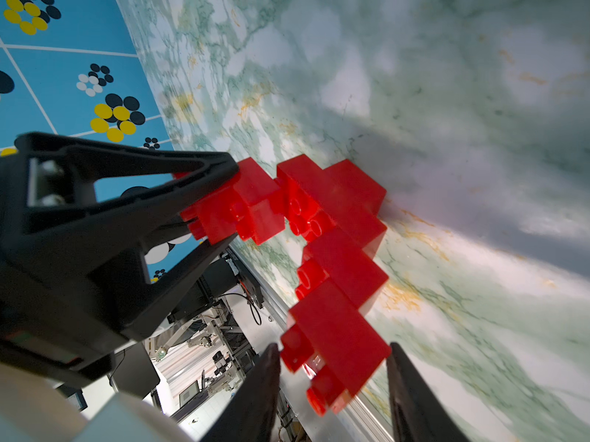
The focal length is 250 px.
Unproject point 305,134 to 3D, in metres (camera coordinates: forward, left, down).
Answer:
(0.160, -0.008, -0.053)

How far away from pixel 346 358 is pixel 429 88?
0.10 meters

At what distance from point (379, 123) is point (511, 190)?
0.196ft

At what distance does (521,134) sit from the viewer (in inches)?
2.77

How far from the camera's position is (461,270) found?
4.19 inches

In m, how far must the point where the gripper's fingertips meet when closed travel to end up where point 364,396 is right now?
0.21

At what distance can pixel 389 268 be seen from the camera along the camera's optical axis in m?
0.14

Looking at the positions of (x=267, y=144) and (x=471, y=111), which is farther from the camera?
(x=267, y=144)

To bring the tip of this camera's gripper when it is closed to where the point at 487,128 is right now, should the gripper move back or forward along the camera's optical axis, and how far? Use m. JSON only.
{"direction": "back", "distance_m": 0.018}

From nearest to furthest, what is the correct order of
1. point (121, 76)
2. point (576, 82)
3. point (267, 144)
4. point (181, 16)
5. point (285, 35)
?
point (576, 82) → point (285, 35) → point (267, 144) → point (181, 16) → point (121, 76)

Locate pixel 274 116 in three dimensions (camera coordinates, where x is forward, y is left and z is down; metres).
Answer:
(0.181, 0.013, -0.071)

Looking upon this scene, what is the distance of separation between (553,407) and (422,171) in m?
0.11

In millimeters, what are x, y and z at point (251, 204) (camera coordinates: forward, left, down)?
(122, 20, -7)

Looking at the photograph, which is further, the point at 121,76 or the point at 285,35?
the point at 121,76

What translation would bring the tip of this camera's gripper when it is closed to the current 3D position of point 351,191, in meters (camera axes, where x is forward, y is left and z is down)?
(0.028, -0.016, -0.063)

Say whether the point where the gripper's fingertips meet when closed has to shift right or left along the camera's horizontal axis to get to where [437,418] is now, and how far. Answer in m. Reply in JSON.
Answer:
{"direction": "right", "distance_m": 0.022}

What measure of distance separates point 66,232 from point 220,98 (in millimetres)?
185

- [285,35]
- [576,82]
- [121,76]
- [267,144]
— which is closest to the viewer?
[576,82]

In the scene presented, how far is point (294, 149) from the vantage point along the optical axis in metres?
0.18

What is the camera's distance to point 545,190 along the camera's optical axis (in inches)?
2.78

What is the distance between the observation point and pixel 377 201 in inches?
4.82

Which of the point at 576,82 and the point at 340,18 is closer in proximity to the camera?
the point at 576,82

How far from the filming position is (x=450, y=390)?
143 mm

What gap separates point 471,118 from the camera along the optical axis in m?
0.08

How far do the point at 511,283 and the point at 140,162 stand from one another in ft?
0.57

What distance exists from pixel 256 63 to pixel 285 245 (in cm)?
15.3

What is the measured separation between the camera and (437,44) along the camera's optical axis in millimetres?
80
